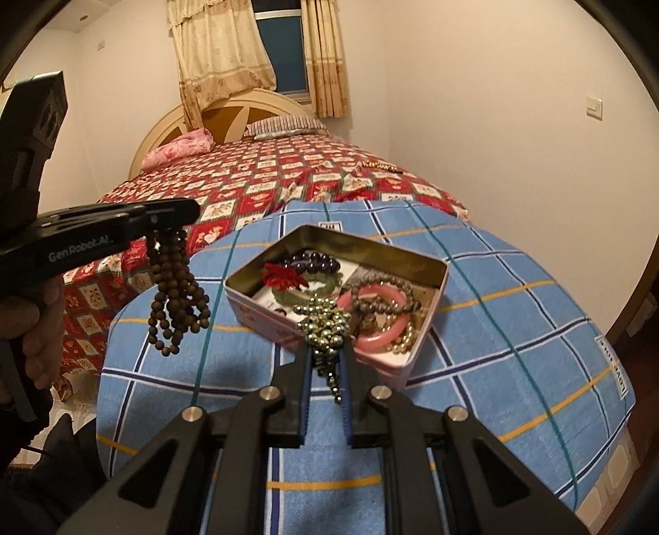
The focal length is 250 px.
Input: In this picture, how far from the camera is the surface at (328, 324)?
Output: 0.1 m
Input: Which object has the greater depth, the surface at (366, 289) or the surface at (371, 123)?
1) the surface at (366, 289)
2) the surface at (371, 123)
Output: 2
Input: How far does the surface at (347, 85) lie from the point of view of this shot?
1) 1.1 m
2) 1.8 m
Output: 2
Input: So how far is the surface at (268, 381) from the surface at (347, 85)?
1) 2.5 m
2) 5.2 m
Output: 1
